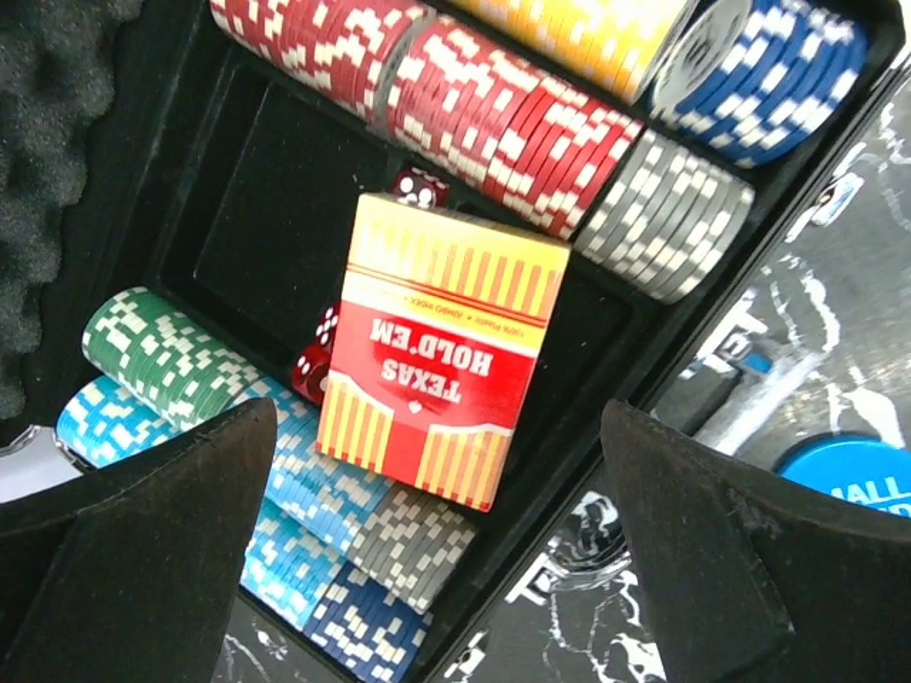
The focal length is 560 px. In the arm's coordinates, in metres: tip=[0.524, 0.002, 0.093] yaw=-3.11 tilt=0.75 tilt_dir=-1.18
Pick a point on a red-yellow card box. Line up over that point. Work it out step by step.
Red-yellow card box: pixel (440, 347)
Where the gripper would land: (466, 389)
Gap right in the image ≈ -0.009 m
Gap up in the image ≈ 0.013 m
Image right, in the arm's axes = (cos(yaw), sin(yaw)) = (cos(-3.11), sin(-3.11)) = (-1.000, -0.032)
Image up, in the arm's axes = (-sin(yaw), cos(yaw)) = (0.032, -1.000)
Move = gap right × image right + gap up × image up = -0.009 × (-1.000, -0.032) + 0.013 × (0.032, -1.000) = (0.009, -0.013) m
Goal = tip + move = (0.524, 0.002) + (0.009, -0.013) = (0.533, -0.011) m
Distance to move = √(0.009² + (-0.013)²) = 0.016 m
Lined up before moving (within 0.02 m)? 0.016 < 0.02, so yes
